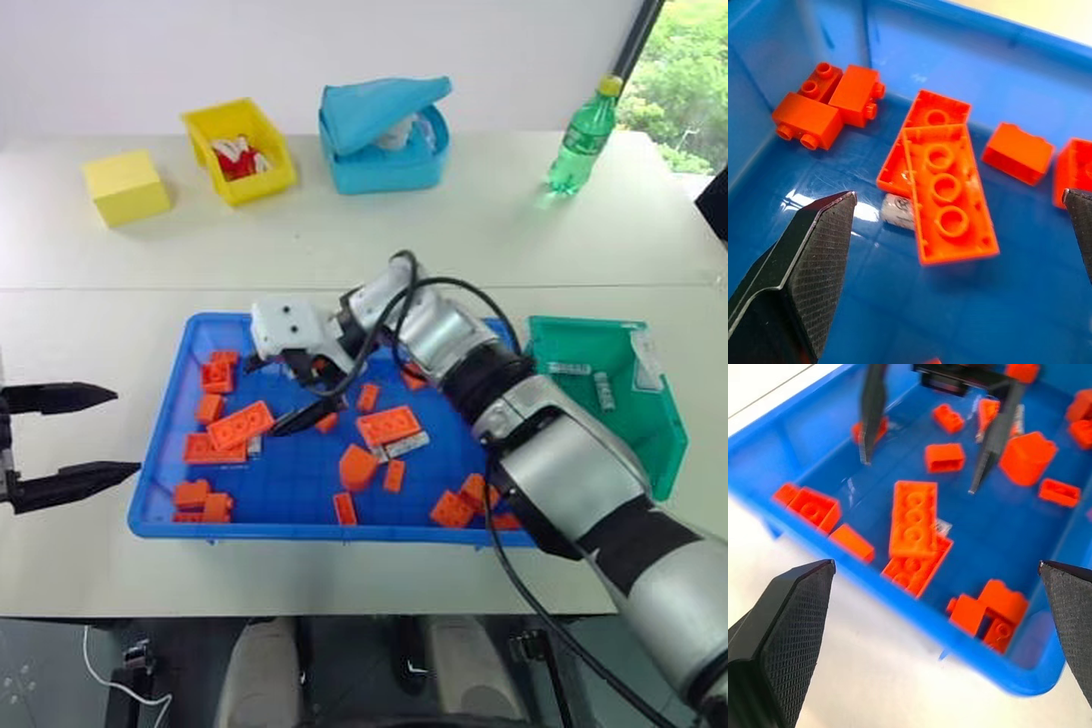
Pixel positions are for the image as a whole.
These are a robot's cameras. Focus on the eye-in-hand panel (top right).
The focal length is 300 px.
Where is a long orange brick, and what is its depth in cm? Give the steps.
Position in the image: (947, 193)
Edge pixels: (912, 197), (982, 188)
Apparent size = √((982 - 912)² + (197 - 188)²) = 71 px
True size ≈ 3.0 cm
Distance = focal length × true size / apparent size = 300 × 3.0 / 71 = 12.7 cm
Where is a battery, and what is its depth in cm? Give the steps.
Position in the image: (899, 211)
Edge pixels: (895, 225), (903, 198)
Apparent size = √((903 - 895)² + (225 - 198)²) = 28 px
True size ≈ 1.4 cm
Distance = focal length × true size / apparent size = 300 × 1.4 / 28 = 15.0 cm
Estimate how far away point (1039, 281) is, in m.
0.14
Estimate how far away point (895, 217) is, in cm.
14.5
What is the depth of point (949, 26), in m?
0.14
